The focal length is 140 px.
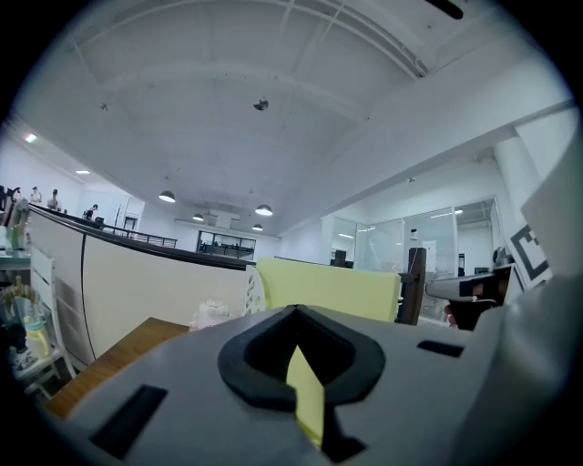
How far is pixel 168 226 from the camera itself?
189.69 inches

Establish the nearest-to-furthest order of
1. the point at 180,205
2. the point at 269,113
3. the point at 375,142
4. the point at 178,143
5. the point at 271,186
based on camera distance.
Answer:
1. the point at 375,142
2. the point at 269,113
3. the point at 178,143
4. the point at 271,186
5. the point at 180,205

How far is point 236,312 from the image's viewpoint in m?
0.460

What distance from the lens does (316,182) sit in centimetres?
333.4

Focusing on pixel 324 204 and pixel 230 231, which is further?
pixel 230 231

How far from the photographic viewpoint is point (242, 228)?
591.2 centimetres

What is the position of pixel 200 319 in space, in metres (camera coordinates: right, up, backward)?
(-0.266, -0.246, -0.316)

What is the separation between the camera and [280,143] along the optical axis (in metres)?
2.642

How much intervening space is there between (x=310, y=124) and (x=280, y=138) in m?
0.708

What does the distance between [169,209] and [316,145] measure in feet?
21.256

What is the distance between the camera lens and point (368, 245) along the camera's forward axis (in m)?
3.857

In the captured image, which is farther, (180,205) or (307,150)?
(180,205)

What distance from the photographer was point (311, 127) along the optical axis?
220.3 centimetres

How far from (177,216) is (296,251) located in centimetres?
550.2

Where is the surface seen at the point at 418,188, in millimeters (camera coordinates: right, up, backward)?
(2808, 1019, -2365)

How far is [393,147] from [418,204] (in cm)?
196.9

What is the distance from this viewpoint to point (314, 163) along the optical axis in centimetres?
313.8

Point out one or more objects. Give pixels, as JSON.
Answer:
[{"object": "folder", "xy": [329, 290]}]
